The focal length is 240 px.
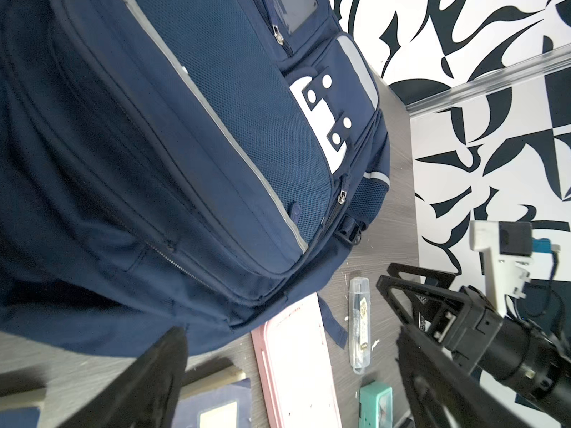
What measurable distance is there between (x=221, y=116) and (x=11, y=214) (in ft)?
0.42

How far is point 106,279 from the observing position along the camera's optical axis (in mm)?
140

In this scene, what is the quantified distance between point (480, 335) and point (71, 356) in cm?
31.7

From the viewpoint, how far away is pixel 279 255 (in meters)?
0.20

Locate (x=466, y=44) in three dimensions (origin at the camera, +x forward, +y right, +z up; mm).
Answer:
(544, 421, 370)

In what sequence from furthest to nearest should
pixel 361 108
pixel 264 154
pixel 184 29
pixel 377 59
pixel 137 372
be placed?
pixel 377 59 > pixel 361 108 > pixel 264 154 > pixel 184 29 > pixel 137 372

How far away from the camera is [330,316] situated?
1.176 feet

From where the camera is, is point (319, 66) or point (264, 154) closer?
point (264, 154)

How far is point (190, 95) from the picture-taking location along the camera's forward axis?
6.25 inches

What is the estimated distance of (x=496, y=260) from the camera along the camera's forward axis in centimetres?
23.1

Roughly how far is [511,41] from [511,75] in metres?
0.11

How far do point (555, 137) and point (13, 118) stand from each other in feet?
2.92

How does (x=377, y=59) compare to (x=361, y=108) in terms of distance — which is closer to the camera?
(x=361, y=108)

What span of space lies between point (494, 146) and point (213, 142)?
77.3 cm

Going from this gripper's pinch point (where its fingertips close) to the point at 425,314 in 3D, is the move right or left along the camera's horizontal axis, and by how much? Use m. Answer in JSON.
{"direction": "right", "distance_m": 0.145}

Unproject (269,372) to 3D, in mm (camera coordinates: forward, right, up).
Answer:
(242, -15, -147)

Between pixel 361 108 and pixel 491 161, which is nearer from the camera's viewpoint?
pixel 361 108

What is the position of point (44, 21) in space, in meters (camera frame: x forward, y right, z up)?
(0.122, -0.125, 0.093)

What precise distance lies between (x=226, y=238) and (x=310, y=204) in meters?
0.11

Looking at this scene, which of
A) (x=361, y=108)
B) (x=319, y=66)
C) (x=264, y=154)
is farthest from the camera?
(x=361, y=108)

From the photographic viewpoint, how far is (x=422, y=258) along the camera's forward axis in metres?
0.72

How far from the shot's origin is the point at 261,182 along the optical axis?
193 mm

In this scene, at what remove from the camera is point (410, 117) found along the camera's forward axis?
784 mm

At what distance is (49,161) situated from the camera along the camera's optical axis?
0.411 ft

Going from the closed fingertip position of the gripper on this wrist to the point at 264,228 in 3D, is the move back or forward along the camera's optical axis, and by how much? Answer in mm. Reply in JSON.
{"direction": "forward", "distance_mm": 93}

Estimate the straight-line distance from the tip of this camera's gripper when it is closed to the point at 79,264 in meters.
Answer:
0.12

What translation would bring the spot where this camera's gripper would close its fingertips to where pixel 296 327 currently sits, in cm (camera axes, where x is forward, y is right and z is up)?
(17.2, 1.2, -7.0)
